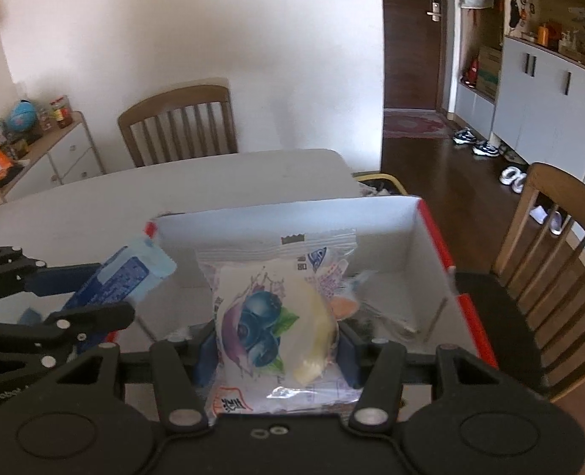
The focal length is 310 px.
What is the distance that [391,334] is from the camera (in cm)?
29.1

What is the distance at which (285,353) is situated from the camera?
0.102 metres

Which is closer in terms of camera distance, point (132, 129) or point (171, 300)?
point (171, 300)

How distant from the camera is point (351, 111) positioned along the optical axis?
45.17 inches

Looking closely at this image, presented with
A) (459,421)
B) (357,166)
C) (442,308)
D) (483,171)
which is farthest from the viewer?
(483,171)

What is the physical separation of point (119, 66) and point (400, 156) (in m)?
1.667

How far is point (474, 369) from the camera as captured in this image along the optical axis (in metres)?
0.070

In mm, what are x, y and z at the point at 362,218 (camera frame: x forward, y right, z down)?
(301, 68, -19)

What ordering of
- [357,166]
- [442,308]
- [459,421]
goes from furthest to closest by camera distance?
1. [357,166]
2. [442,308]
3. [459,421]

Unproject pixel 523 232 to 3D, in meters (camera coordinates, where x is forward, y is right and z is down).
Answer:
(1.313, 1.193, -0.046)

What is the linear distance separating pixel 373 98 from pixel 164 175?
0.883 m

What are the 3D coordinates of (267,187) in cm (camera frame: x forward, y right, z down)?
(50.1, -3.9, -7.9)

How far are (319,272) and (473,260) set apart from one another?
1403 mm

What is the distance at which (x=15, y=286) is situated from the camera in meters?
0.130

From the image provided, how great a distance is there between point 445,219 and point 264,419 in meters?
1.623

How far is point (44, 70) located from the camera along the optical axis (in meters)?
0.858

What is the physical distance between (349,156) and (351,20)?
56.8cm

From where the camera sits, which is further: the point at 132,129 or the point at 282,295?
the point at 132,129

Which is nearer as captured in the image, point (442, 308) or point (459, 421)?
point (459, 421)

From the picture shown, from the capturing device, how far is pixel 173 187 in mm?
533

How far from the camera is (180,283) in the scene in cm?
34.3

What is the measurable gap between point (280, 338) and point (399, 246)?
0.248m

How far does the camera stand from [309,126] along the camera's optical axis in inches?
46.73
